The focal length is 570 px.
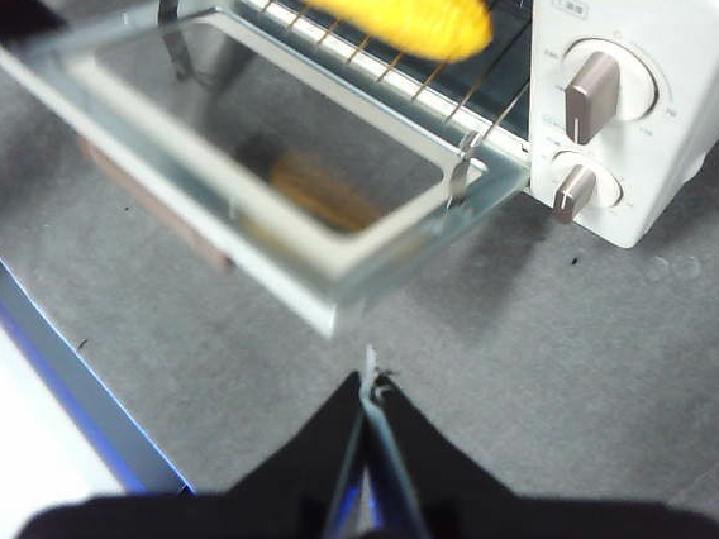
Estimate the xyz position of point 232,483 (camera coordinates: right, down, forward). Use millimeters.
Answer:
(-77, 130, 346)

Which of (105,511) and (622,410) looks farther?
(622,410)

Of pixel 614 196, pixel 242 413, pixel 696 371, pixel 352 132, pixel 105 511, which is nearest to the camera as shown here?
pixel 105 511

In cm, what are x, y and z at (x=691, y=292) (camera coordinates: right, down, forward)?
(18.7, 1.3, 31.9)

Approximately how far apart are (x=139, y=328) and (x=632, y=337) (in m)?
0.315

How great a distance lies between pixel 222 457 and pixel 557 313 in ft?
0.725

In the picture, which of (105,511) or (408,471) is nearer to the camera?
(105,511)

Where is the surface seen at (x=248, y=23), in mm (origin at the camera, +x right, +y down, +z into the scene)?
(-80, -178, 418)

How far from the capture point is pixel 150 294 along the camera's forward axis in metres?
0.405

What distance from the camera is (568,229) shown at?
348 millimetres

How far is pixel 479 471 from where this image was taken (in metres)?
0.086

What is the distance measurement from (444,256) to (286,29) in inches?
7.57

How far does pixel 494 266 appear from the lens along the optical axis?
352 mm

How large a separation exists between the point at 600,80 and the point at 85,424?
0.367 metres

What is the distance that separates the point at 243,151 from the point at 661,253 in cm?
28.9

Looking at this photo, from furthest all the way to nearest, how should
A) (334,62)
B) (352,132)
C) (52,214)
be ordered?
(52,214), (352,132), (334,62)

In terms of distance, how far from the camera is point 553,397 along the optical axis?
1.045ft

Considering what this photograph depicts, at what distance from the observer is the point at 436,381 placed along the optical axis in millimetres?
337

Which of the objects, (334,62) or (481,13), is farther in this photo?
(334,62)

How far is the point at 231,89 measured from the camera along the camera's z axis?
446 millimetres

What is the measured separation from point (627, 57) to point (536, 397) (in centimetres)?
19.3

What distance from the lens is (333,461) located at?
0.088m

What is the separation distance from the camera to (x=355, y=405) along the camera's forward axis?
10.9 centimetres
